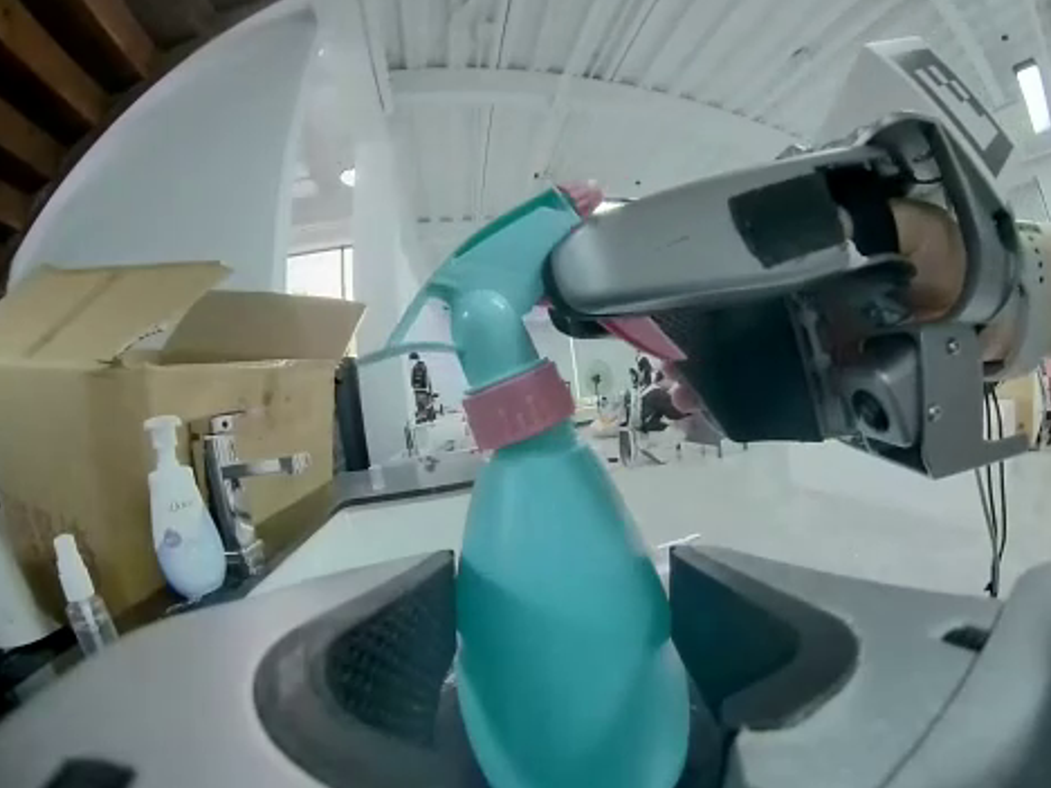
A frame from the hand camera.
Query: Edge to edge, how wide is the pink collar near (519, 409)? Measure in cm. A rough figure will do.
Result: The pink collar near (519, 409): about 2 cm.
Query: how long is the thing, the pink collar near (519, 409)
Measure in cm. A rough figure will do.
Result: 3 cm end to end.
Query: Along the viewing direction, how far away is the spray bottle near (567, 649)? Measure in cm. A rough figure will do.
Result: That's 9 cm.
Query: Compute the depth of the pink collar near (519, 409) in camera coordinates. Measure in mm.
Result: About 102 mm.
